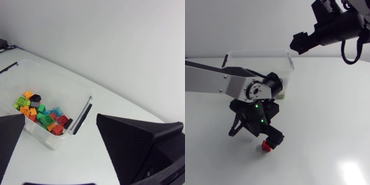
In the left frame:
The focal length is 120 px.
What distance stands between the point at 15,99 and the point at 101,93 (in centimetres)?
40.5

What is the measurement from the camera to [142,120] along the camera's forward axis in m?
0.536

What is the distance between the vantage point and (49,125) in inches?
14.32

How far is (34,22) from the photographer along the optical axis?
0.578 meters

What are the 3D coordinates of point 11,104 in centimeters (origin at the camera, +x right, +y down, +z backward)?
(-29.9, 5.0, -36.1)

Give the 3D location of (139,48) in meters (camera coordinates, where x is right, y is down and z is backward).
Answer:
(0.213, -0.182, -0.459)

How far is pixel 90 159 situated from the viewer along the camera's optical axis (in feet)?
1.139

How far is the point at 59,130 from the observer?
33.5 centimetres

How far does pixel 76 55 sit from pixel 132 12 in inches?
14.75

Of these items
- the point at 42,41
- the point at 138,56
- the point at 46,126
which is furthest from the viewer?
the point at 42,41

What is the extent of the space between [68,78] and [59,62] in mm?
400

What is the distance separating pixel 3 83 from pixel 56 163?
12.34 inches

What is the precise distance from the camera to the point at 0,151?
2.03 inches

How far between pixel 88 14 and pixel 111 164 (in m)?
0.613

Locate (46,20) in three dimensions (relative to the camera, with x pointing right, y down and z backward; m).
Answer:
(-0.239, -0.416, -0.544)

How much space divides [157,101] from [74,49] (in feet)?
1.734

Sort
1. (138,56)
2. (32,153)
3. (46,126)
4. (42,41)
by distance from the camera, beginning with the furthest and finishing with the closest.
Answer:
(42,41) > (138,56) > (46,126) > (32,153)

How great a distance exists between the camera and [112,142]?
0.088m

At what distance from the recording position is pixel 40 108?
0.392 metres

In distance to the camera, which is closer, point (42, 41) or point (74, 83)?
point (74, 83)

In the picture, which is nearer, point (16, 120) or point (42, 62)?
point (16, 120)

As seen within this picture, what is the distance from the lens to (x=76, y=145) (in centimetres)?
37.0
